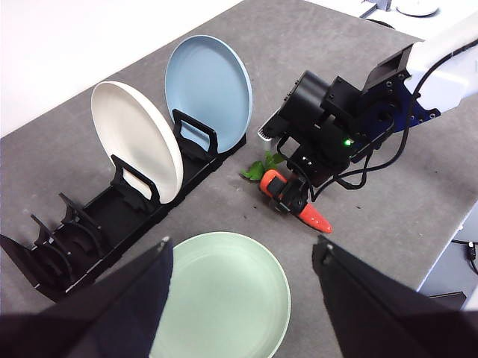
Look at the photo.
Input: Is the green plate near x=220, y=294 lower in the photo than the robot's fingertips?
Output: Yes.
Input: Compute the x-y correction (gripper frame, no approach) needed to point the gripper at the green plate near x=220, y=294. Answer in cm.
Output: Left: 3.3 cm, then down: 24.5 cm.
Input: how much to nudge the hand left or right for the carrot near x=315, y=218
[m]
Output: Right: 0.109 m.
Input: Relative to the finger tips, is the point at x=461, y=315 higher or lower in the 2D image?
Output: Lower.
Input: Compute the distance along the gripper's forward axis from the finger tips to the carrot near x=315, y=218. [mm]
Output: 352 mm.
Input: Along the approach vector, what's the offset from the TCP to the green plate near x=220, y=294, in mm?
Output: 273 mm.
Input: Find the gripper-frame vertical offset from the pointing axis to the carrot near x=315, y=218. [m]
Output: Down: 0.168 m.
